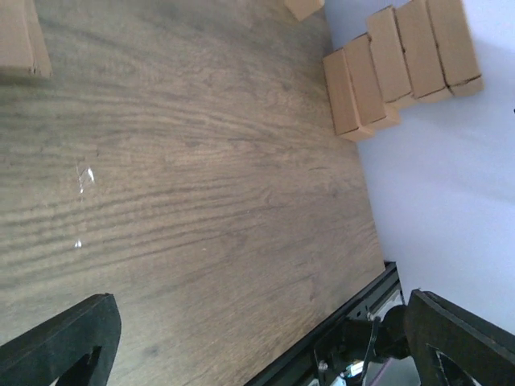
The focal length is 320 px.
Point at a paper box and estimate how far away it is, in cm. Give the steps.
Pixel: (349, 128)
Edges: (326, 56), (357, 140)
Size in the image = √((357 - 326)² + (140 - 56)²) = 90 px
Real size ≈ 19.6 cm
Depth = focal length × real size / size in the image = 320 × 19.6 / 90 = 69.7 cm
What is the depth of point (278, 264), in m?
0.456
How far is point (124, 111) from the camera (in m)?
0.323
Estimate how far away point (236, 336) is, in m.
0.373
